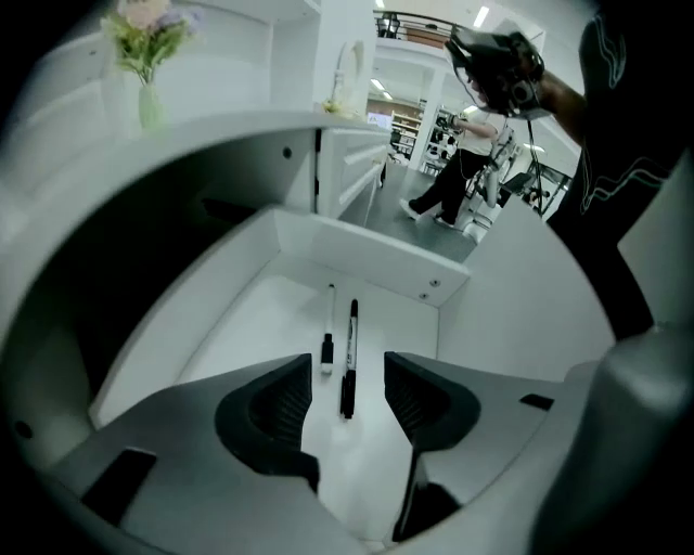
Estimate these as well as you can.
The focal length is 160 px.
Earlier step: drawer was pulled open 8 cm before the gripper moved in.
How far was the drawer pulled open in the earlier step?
It was pulled open 8 cm.

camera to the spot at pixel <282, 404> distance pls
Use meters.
0.060

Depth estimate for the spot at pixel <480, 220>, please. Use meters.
2.101

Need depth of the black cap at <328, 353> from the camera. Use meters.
0.172

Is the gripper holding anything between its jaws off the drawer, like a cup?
No, there's no cup or other lifted object between the jaws.

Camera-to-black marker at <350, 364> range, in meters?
0.175

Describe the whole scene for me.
A gripper with two black-padded jaws is over an open white drawer that has two pens lying in it. Flowers in a vase stand on the white surface above, and people are visible in a bright indoor space behind, one of them close by on the right holding a dark device.

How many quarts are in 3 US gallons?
3 US gallons is 12 quarts.

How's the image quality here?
It's a wide fisheye view with dark corners, a bit soft overall, and the bright background is washed out.

